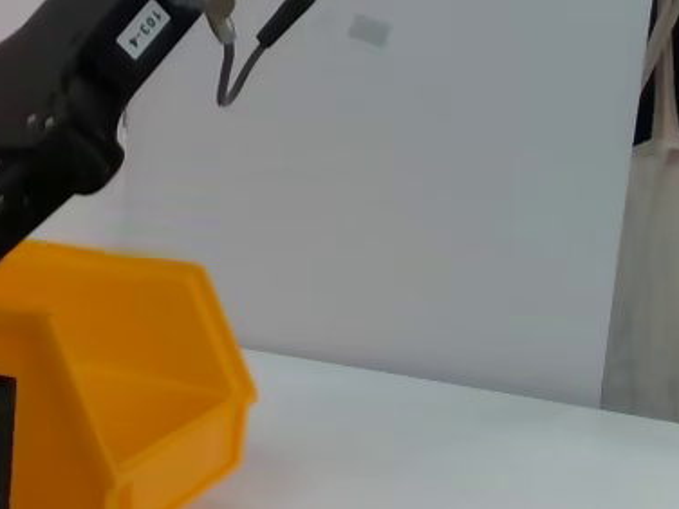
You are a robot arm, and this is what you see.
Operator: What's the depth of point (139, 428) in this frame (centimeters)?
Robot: 53.2 centimeters from the camera.
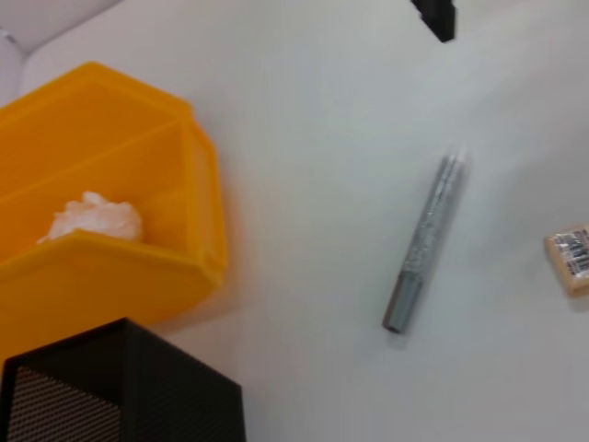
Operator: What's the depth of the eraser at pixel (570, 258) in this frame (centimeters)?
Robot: 27.3 centimeters from the camera.
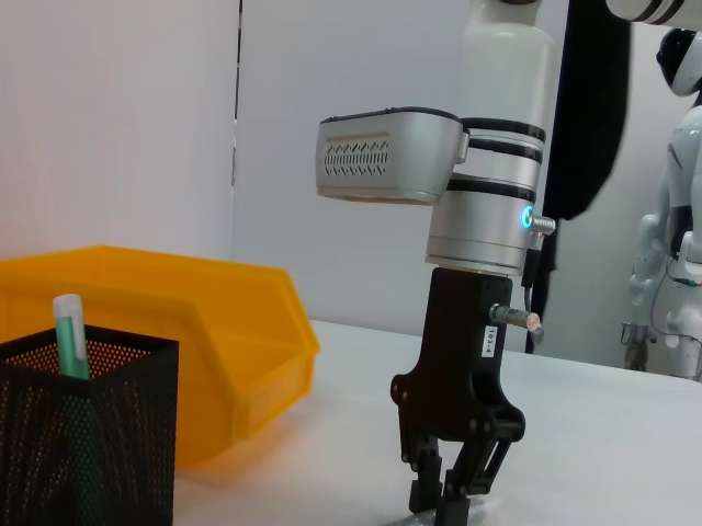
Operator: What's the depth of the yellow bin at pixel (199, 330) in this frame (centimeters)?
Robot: 41.4 centimeters from the camera.
